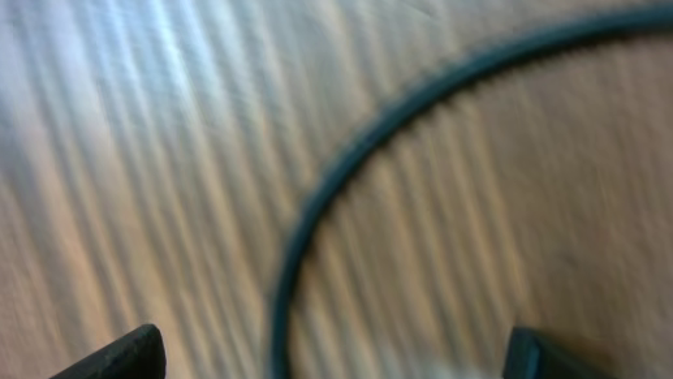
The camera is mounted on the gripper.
So how far away from us is pixel (578, 121) in this picture? -> The camera sees pixel (578, 121) at a depth of 8.8 centimetres.
am i right that pixel (583, 115) is further from camera than pixel (90, 158)
(Y/N) -> N.
How far does pixel (125, 262) lie from the point of view of this shot? -> The camera is separated from pixel (125, 262) by 12.3 centimetres.
Depth order question: does pixel (667, 17) come after pixel (78, 255) going away from the camera? (Y/N) -> N.
